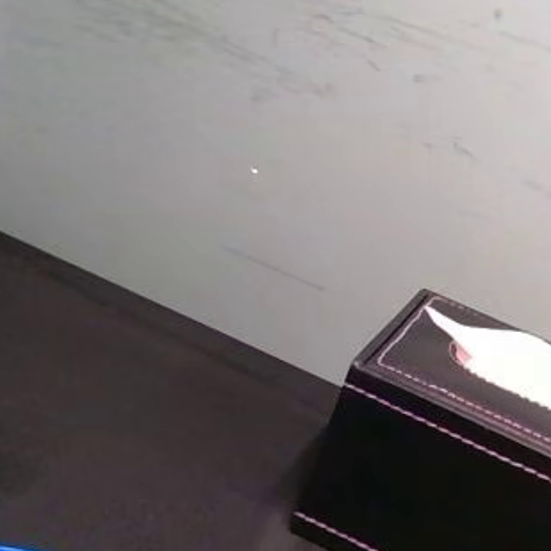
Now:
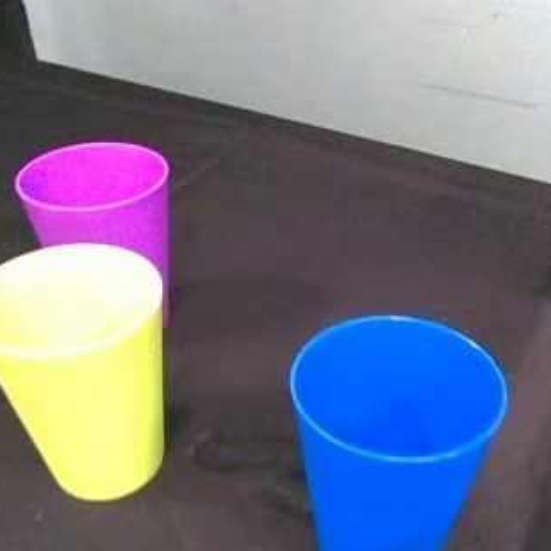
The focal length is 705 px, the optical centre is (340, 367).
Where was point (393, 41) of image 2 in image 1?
[197, 199]
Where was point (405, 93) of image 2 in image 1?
[203, 251]
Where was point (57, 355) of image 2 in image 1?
out of view
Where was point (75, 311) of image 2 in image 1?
out of view
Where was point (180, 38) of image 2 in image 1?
out of view
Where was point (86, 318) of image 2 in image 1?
out of view
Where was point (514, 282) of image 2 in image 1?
[244, 481]
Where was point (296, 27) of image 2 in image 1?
[103, 163]
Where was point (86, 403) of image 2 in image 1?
out of view
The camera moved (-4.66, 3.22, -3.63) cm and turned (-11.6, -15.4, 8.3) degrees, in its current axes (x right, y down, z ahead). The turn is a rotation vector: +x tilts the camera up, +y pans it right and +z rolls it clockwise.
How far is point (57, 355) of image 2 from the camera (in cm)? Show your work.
Same point in image 1: out of view, so can't triangulate
Depth by eye: about 21.2 cm
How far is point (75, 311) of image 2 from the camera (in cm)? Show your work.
Same point in image 1: out of view, so can't triangulate
Depth by eye: about 26.2 cm
